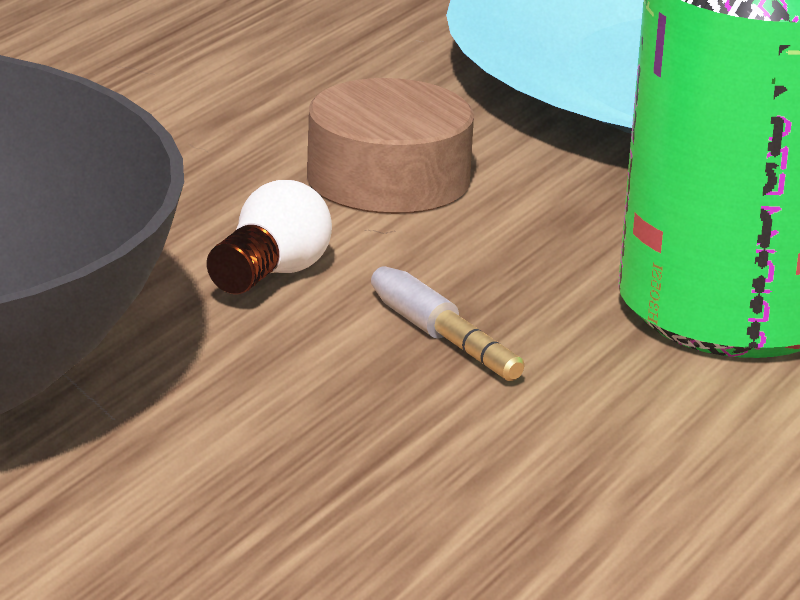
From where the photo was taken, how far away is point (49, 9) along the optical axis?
2.861 ft

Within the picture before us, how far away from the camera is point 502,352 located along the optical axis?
2.177 feet

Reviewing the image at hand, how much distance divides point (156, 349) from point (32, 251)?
4.0 centimetres

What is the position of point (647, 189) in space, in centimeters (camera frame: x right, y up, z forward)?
(6.0, 2.7, 67.4)

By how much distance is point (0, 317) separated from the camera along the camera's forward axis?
1.894ft

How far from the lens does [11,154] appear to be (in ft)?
2.273

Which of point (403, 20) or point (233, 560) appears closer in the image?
point (233, 560)

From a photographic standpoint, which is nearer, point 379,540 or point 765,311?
point 379,540

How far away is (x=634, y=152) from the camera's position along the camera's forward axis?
2.230 feet

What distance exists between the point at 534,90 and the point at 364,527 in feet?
0.706

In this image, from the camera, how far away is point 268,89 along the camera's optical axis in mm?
822

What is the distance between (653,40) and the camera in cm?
66.1

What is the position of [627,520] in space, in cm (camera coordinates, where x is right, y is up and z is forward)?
(5.0, -4.8, 61.3)

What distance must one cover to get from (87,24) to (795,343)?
283mm

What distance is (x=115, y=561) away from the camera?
589mm

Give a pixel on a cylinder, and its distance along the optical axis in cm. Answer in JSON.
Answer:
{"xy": [389, 145], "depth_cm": 73.9}

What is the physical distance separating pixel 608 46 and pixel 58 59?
16.7 centimetres

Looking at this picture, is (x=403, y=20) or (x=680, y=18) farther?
(x=403, y=20)
